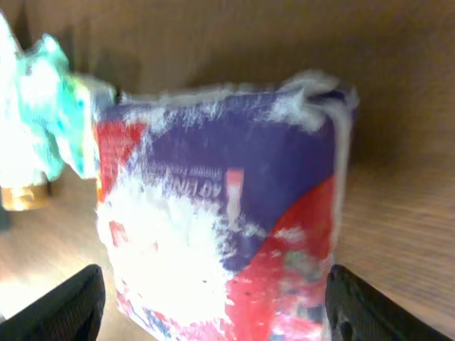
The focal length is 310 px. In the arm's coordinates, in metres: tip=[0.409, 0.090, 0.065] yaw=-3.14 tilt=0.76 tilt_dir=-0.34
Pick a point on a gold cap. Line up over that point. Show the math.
Gold cap: at (22, 198)
Where the gripper would land: (230, 269)
Error right in the picture ≈ -0.325 m
Error up in the picture ≈ -0.048 m, ignoring height (the point only appears above the landing spot because of the viewpoint)
Picture right, in the arm's axes = (cos(yaw), sin(yaw)) = (cos(-3.14), sin(-3.14)) = (-1.000, -0.002)
Picture up, in the arm's axes = (-sin(yaw), cos(yaw)) = (0.002, -1.000)
Move = error right × picture right + error up × picture up = -0.325 × (-1.000, -0.002) + (-0.048) × (0.002, -1.000) = (0.325, 0.049) m
New position = tip + move = (0.409, 0.090) + (0.325, 0.049) = (0.734, 0.139) m
Distance to move = √(0.325² + 0.049²) = 0.329 m
Lined up before moving (within 0.02 m)? 0.329 ≥ 0.02, so no
